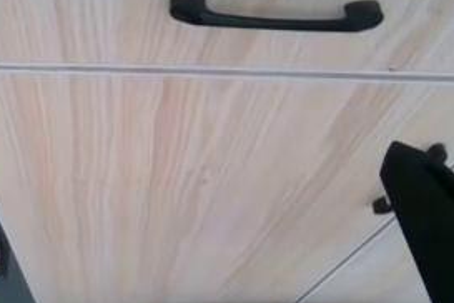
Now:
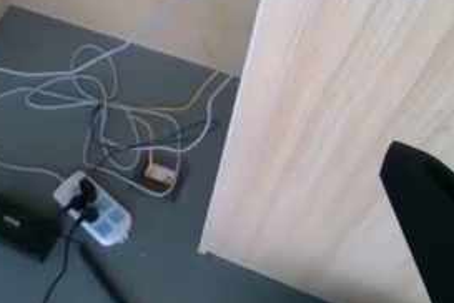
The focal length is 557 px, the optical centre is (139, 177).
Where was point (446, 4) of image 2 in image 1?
[142, 91]
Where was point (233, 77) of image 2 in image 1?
hidden
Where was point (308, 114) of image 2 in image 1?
[72, 201]
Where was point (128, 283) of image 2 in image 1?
out of view
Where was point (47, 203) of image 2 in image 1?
out of view
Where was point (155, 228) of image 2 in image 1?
out of view
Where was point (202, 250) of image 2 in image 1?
out of view
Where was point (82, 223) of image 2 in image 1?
out of view
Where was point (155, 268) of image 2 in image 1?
out of view
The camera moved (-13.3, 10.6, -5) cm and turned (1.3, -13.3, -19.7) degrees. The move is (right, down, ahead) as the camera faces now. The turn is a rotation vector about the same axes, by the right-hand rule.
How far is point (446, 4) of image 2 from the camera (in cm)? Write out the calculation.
Same point in image 1: (142, 91)
Lens distortion: small
Corrected for the turn = (142, 91) rotated by (-1.3, 13.3, 19.7) degrees = (299, 130)
Parallax in x = 299 − 446 = -147 px
Pixels from centre = 299 − 139 = 160 px
Depth = (focal length × move right − pixels from centre × move ahead) ÷ parallax = (557 × (-13.3) − 160 × (-5)) ÷ (-147) = (-7408.1 − (-800)) ÷ (-147) = -6608.1 ÷ (-147) = 45.0 cm
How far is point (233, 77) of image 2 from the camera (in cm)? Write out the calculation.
Same point in image 1: hidden, so can't triangulate
Estimated depth ≈ 127.0 cm
